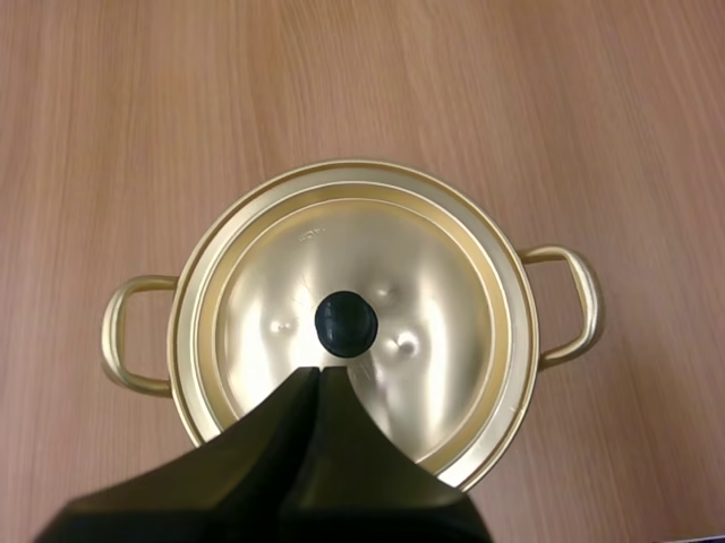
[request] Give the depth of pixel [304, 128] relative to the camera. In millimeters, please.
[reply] About 313 mm from the camera.
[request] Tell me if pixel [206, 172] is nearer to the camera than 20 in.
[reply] yes
